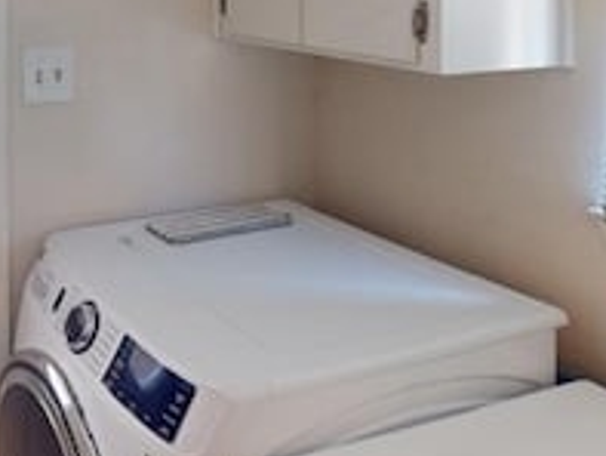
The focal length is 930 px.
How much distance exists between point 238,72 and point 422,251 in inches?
23.3

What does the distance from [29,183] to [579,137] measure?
1.08 metres

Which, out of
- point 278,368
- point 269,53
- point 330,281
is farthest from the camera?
point 269,53

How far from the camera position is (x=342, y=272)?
5.99 feet

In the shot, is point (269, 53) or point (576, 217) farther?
point (269, 53)

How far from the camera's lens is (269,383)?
1.32m

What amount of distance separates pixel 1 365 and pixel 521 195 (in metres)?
1.12

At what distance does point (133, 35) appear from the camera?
207cm

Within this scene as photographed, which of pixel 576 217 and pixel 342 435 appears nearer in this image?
pixel 342 435

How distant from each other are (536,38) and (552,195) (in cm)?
30

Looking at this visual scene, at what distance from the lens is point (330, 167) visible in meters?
2.39

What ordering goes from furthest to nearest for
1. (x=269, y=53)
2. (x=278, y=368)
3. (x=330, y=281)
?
(x=269, y=53), (x=330, y=281), (x=278, y=368)

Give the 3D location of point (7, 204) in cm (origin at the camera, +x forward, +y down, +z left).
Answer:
(193, -5, 64)

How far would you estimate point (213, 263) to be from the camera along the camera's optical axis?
183 centimetres

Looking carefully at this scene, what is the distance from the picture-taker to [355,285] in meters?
1.76

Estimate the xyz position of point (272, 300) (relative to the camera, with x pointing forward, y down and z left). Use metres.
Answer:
(1.64, 0.12, 0.06)

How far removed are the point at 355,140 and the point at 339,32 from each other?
21.1 inches

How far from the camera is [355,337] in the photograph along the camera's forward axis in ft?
4.94

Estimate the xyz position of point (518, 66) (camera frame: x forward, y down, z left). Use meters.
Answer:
(1.71, -0.28, -0.35)

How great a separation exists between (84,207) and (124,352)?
681mm

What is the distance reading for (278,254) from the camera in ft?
6.29

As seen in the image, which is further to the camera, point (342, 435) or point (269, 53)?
point (269, 53)

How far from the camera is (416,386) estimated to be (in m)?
1.52
